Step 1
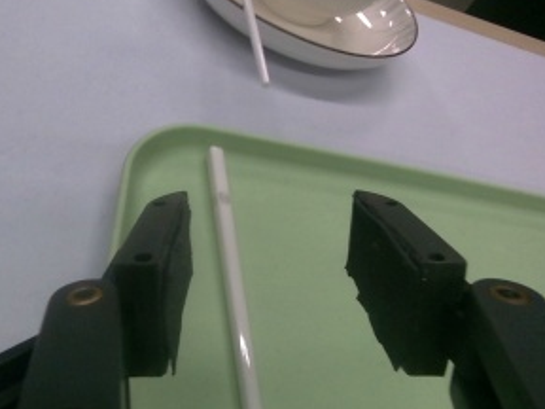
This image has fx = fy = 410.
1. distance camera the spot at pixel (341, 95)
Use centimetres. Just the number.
27.9
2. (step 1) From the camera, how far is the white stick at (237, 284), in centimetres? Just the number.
16.1
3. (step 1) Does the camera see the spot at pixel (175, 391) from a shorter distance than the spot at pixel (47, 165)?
yes
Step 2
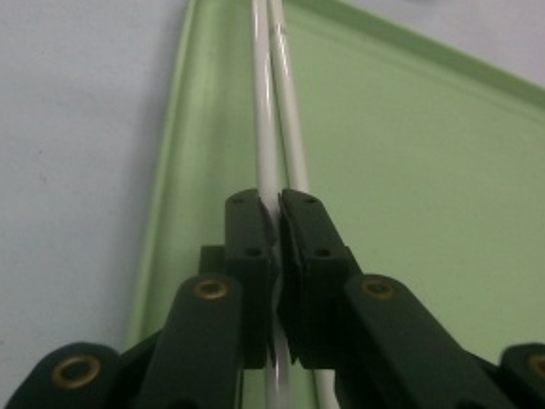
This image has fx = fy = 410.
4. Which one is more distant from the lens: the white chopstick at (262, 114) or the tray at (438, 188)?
tray
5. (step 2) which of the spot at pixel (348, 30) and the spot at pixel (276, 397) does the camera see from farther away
spot at pixel (348, 30)
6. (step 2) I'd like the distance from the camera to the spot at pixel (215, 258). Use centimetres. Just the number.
8.6
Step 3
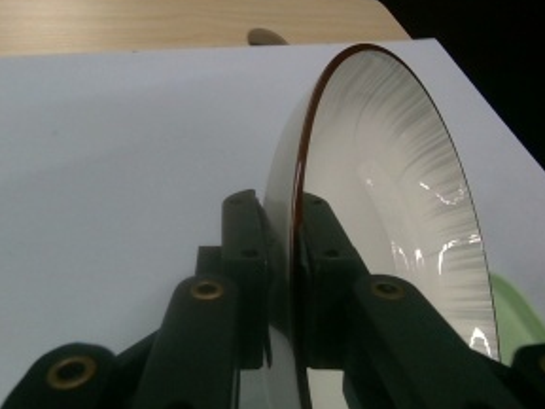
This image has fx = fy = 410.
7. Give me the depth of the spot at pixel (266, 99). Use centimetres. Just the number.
30.9
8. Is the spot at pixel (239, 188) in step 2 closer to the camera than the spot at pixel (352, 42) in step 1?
yes
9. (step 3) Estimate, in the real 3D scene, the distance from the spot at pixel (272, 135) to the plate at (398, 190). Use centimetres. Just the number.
11.6
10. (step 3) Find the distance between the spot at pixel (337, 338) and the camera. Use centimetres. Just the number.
7.9
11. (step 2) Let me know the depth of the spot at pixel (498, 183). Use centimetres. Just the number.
21.8
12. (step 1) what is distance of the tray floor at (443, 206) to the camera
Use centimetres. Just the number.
24.3
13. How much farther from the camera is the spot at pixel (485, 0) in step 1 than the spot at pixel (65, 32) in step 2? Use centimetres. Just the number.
114.1
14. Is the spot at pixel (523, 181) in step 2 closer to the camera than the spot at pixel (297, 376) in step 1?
no
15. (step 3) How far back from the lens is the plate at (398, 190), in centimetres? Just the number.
20.5
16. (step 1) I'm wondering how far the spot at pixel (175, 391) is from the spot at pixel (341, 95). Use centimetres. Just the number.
21.3
